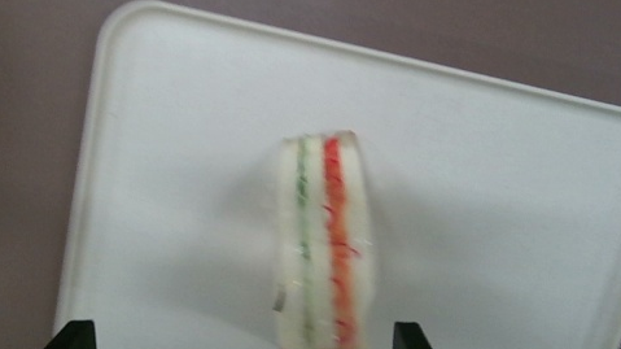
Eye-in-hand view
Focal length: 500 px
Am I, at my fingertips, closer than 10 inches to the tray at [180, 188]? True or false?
True
